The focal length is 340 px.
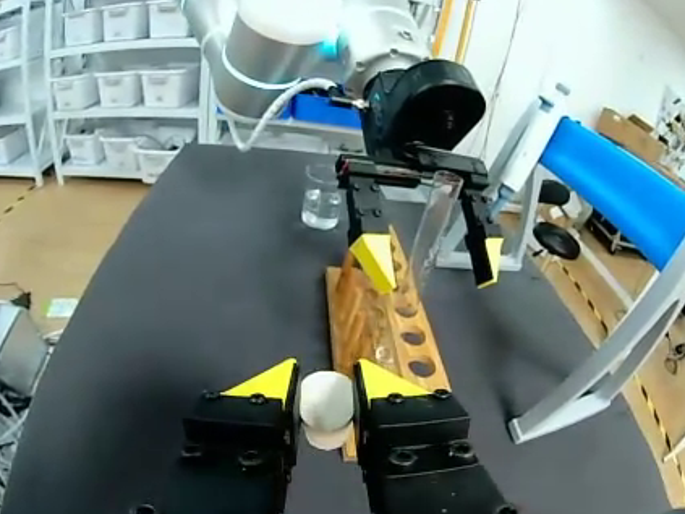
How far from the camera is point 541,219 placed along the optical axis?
2086 mm

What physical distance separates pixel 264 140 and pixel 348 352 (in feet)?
6.59

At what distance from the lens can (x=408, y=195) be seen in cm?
65.3

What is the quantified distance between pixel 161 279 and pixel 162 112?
68.35 inches

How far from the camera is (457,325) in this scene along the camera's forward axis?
409 millimetres

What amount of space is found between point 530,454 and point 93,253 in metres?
1.83

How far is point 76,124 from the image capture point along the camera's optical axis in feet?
5.92

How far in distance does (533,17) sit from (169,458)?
3.12 m

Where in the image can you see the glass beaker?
(321,198)

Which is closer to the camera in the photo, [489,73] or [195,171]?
[195,171]

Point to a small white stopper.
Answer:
[326, 404]

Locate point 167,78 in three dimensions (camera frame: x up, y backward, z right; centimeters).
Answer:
(98.3, -153.2, -96.9)

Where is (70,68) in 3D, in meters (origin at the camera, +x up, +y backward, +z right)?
(1.383, -1.651, -2.034)

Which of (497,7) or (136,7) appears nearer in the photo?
(136,7)

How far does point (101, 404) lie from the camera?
0.23m

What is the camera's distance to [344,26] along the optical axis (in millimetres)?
296

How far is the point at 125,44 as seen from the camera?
134.8 cm

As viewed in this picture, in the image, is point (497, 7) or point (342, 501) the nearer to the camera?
point (342, 501)

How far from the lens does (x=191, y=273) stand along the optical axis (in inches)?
15.54
